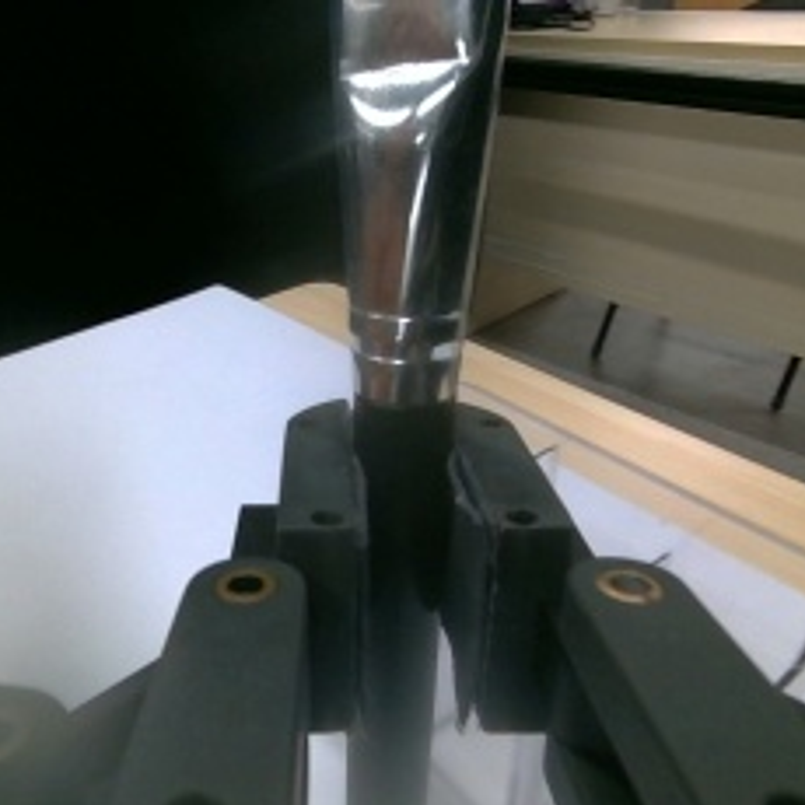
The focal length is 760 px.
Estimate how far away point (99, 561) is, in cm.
33.6
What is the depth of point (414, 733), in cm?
9.4
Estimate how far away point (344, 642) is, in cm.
7.3
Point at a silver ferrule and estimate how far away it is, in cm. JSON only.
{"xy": [418, 47], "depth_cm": 7.0}
